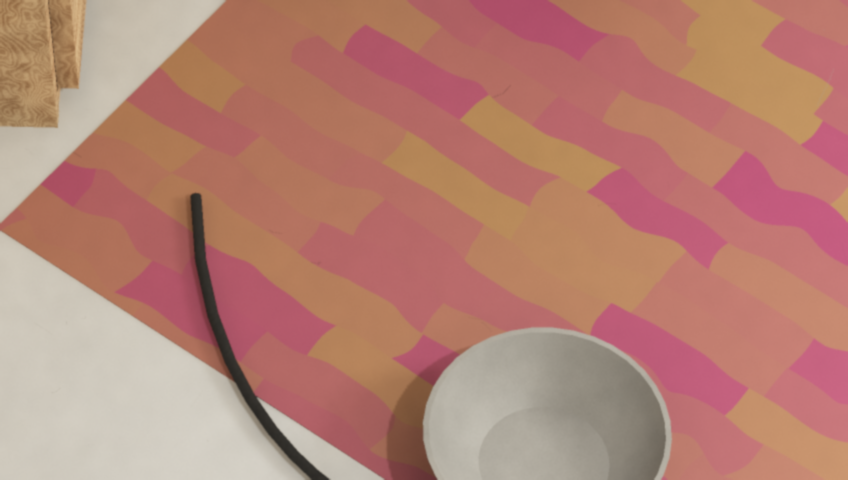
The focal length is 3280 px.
- Point <544, 314> closer than 400 centimeters to the lens? Reply YES or NO.
- YES
- Looking at this photo, what's the depth of point <673, 286>? Use cm.
- 181 centimeters
- What's the 3D distance point <271, 2> to point <258, 405>? Use cm.
- 28 centimeters
- How far is point <258, 405> from where the picture was taken? Use cm.
- 175 centimeters
- Could you estimate how far point <466, 295> is from the camera? Use cm.
- 180 centimeters
- How far does point <590, 410> lie from the point of view of this shot? Use cm.
- 175 centimeters
